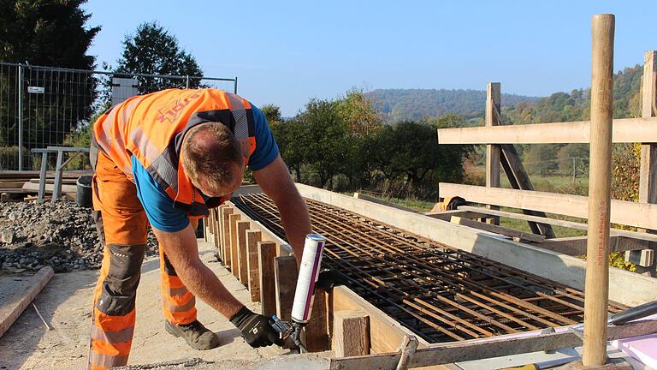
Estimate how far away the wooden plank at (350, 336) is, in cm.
212.7
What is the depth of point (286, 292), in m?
2.96
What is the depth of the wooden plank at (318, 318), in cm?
282.0
